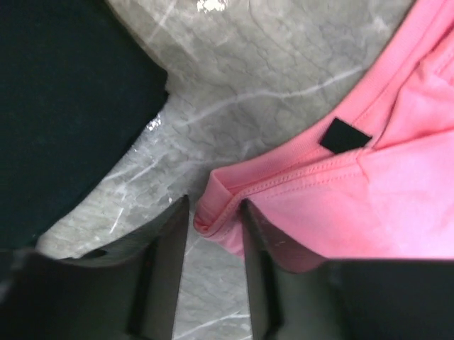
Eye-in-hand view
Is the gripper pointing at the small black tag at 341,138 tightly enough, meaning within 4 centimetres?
no
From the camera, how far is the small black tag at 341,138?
13.9 centimetres
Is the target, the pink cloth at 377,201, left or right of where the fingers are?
right
